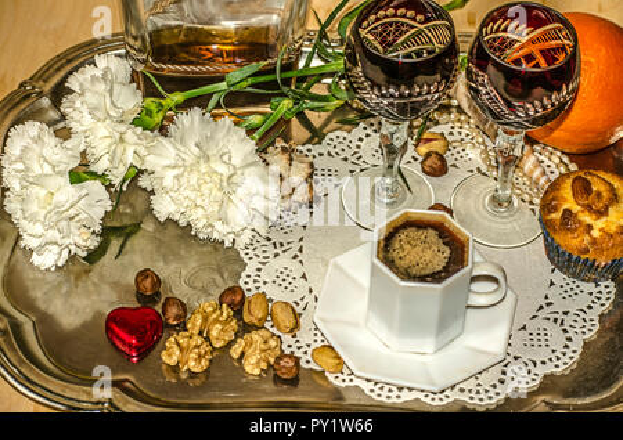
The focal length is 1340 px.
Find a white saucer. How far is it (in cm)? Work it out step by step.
Pixel: (396, 364)
Edges: (316, 307), (501, 359)
Apparent span = √((501 - 316)² + (359 - 307)²) = 192 px
Actual span ≈ 12.2 cm
Distance from the camera = focal length · actual span / apparent span = 1340 · 12.2 / 192 = 85.1 cm
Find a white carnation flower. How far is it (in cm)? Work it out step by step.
Pixel: (211, 180)
Edges: (161, 137), (267, 227)
Apparent span = √((267 - 161)² + (227 - 137)²) = 139 px
Actual span ≈ 9.1 cm
Distance from the camera = focal length · actual span / apparent span = 1340 · 9.1 / 139 = 87.7 cm
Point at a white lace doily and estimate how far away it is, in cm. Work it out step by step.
Pixel: (332, 234)
Edges: (285, 220), (582, 339)
Apparent span = √((582 - 285)² + (339 - 220)²) = 320 px
Actual span ≈ 21.5 cm
Distance from the camera = focal length · actual span / apparent span = 1340 · 21.5 / 320 = 90.0 cm
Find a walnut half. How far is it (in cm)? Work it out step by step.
Pixel: (256, 350)
Edges: (236, 359), (280, 339)
Apparent span = √((280 - 236)² + (359 - 339)²) = 48 px
Actual span ≈ 3.1 cm
Distance from the camera = focal length · actual span / apparent span = 1340 · 3.1 / 48 = 86.5 cm
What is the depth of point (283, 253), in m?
0.915
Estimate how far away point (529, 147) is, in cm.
97.3
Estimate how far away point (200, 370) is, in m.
0.855
